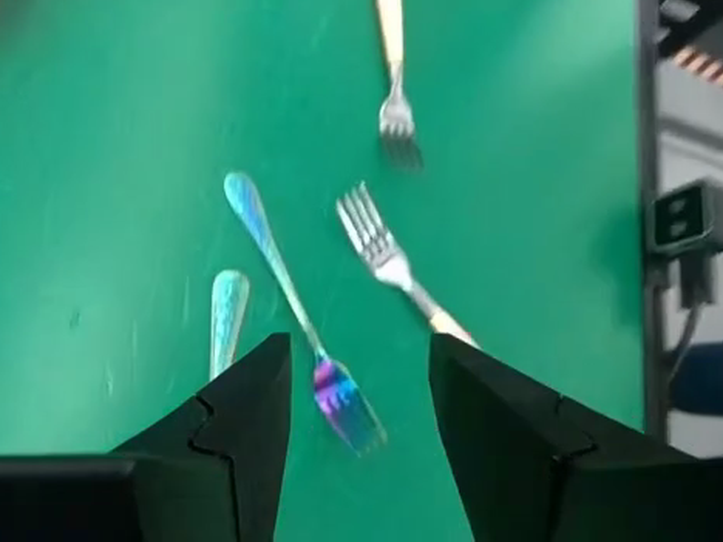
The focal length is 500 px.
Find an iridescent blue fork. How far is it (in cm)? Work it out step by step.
Location: (339, 397)
Edges: (225, 179), (368, 449)
Size in the image = √((368 - 225)² + (449 - 179)²) = 306 px
Real size ≈ 18.0 cm
Depth = focal length × real size / size in the image = 500 × 18.0 / 306 = 29.4 cm
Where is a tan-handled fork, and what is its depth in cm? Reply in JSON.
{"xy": [380, 254], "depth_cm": 31.5}
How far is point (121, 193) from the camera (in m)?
0.290
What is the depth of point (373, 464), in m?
0.281
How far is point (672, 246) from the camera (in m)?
0.345
